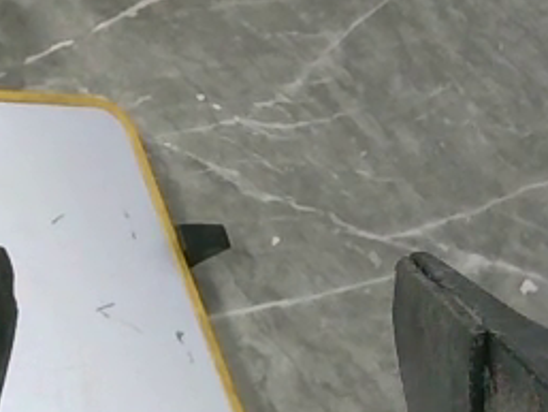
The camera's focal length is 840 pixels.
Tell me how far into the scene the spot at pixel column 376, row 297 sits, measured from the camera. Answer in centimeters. Around 44.8 cm.
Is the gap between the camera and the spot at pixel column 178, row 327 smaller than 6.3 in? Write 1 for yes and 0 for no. 0
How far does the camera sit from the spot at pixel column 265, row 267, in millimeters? 443 mm or so.
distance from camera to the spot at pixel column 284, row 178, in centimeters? Close to 46.4 cm.
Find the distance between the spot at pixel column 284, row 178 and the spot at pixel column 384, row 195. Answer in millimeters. Looks like 57 mm.
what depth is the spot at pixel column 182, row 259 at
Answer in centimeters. The camera is 41.0 cm from the spot at pixel column 182, row 259.
